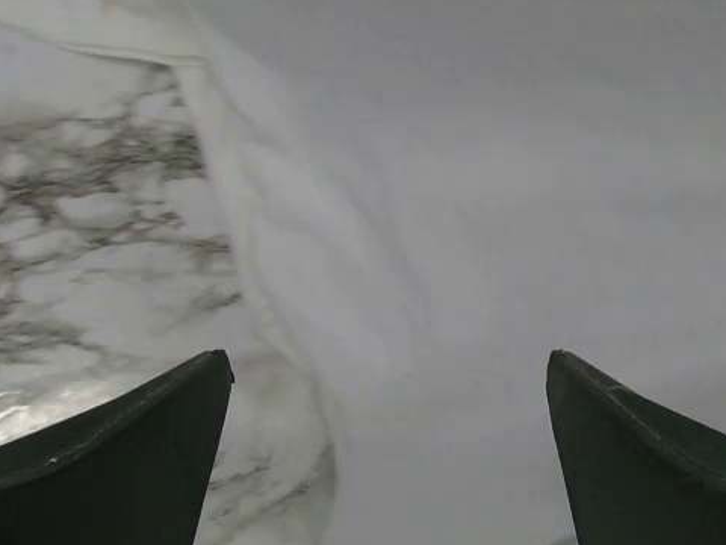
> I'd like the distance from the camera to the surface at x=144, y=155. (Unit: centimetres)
38.3
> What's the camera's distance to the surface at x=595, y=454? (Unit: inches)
4.3
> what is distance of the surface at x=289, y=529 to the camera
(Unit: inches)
13.9
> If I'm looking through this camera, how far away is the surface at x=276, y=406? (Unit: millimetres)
369
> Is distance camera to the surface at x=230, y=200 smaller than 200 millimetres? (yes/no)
no
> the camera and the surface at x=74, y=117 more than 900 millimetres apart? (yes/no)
no
